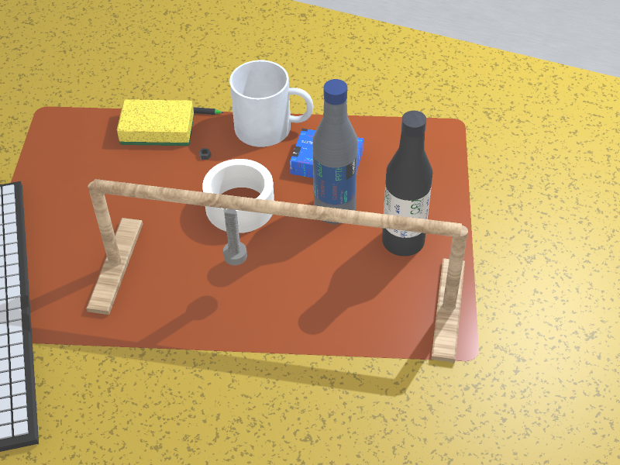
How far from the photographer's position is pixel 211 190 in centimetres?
141.6

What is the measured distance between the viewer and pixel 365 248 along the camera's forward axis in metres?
1.386

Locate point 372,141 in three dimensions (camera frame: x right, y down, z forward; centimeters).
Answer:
(9.5, -13.9, 152.2)

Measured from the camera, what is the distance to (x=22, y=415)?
1205 millimetres

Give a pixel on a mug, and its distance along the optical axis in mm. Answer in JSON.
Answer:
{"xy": [267, 111], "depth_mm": 1465}

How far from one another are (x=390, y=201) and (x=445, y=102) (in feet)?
1.091

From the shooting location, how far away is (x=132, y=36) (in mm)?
1693

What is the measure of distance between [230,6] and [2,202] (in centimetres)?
55.7

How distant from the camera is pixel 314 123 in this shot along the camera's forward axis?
1549 mm

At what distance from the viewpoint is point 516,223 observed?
4.633 feet

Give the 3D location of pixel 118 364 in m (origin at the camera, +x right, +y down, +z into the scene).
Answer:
(-0.243, 0.168, 1.270)

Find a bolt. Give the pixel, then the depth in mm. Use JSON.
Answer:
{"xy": [234, 246], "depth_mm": 1275}

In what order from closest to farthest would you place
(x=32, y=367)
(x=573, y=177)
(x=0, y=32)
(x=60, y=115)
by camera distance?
(x=32, y=367) < (x=573, y=177) < (x=60, y=115) < (x=0, y=32)

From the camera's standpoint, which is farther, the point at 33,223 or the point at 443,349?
the point at 33,223

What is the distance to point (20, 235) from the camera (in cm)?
139.2

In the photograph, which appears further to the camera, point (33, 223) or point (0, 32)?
point (0, 32)

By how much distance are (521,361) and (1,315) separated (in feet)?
2.214

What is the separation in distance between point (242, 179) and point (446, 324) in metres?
0.374

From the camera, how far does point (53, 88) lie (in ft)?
5.282
